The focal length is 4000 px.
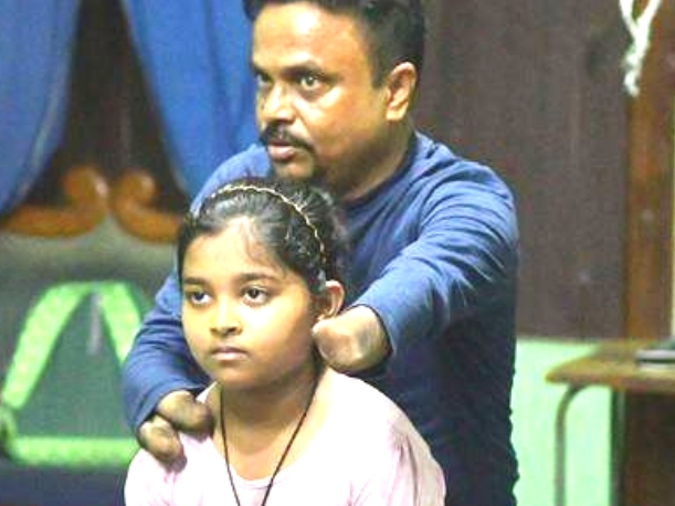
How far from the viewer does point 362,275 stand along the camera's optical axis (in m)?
4.37

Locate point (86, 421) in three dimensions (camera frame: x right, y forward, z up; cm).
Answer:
(-60, 952, -40)

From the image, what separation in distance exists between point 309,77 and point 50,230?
5.66m

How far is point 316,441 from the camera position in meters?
4.05

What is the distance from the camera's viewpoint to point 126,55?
9.88m

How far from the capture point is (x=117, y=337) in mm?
9598

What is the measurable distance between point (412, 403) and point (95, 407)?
524 cm

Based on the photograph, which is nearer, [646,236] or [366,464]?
[366,464]

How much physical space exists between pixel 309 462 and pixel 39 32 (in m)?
5.61

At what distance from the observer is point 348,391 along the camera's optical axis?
4.12 metres

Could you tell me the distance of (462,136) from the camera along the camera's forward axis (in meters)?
9.41

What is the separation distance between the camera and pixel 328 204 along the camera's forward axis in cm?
415

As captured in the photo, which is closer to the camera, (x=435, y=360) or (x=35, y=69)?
(x=435, y=360)

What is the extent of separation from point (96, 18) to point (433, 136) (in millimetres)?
963

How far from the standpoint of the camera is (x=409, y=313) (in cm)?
378

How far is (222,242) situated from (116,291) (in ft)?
18.5

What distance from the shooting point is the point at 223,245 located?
13.2ft

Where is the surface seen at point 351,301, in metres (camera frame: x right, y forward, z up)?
(0.02, 4.25, -0.05)

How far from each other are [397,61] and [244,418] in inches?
18.6

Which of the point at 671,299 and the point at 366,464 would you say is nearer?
the point at 366,464

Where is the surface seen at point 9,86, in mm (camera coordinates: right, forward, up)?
(-789, 9611, 400)
